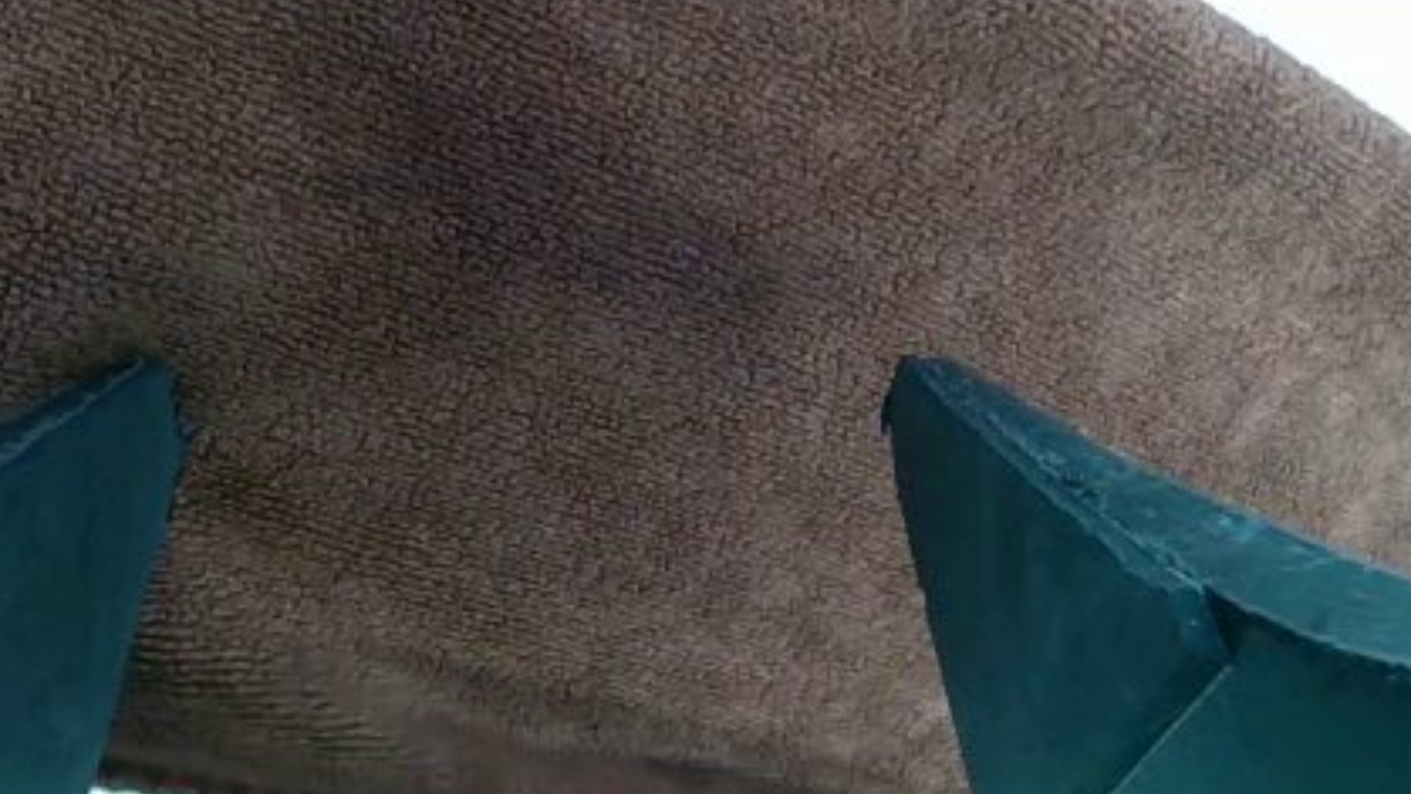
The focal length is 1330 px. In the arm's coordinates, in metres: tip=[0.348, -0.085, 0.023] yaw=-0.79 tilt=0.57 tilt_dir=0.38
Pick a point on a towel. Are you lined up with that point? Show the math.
Towel: pixel (504, 187)
Where the gripper would land: (518, 360)
Gap right in the image ≈ -0.002 m
Gap up in the image ≈ 0.021 m
Image right, in the arm's axes = (cos(yaw), sin(yaw)) = (cos(-0.79), sin(-0.79)) = (0.704, -0.710)
Image up, in the arm's axes = (-sin(yaw), cos(yaw)) = (0.710, 0.704)
Move = gap right × image right + gap up × image up = -0.002 × (0.704, -0.710) + 0.021 × (0.710, 0.704) = (0.014, 0.016) m
Target = tip + move = (0.348, -0.085) + (0.014, 0.016) = (0.362, -0.069) m
Length of the move = √(0.014² + 0.016²) = 0.021 m
Lined up (within 0.02 m)? 0.021 ≥ 0.02, so no
